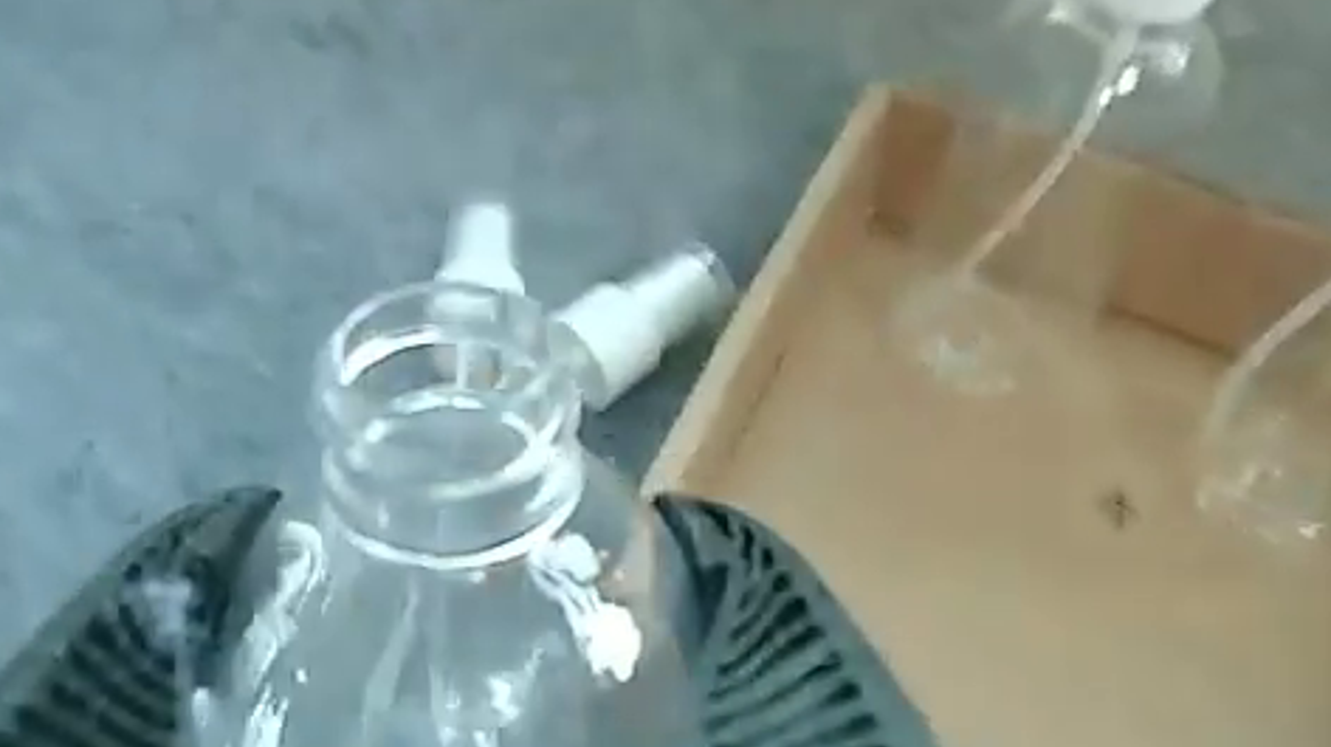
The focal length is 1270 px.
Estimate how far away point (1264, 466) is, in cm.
27.7
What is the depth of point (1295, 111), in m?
0.356
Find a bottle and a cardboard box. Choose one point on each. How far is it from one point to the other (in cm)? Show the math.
Bottle: pixel (1103, 57), depth ~ 22.4 cm
Cardboard box: pixel (1146, 683), depth ~ 24.4 cm
Offset in the image plane ~ 11.7 cm
Depth offset = 24.4 - 22.4 = 2.0 cm
Distance = sqrt(offset in the image plane**2 + depth offset**2) = sqrt(11.7**2 + 2.0**2) = 11.9 cm
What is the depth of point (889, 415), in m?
0.283
